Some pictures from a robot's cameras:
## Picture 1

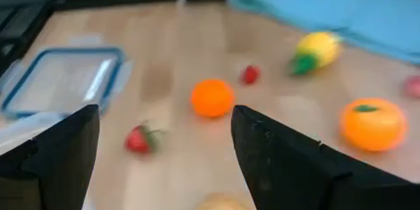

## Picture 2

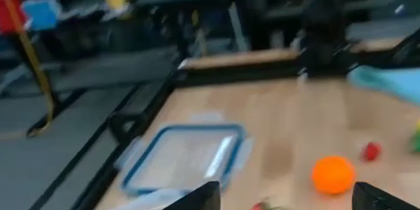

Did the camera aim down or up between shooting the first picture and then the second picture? up
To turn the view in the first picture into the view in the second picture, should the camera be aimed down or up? up
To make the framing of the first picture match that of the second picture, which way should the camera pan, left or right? left
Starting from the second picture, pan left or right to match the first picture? right
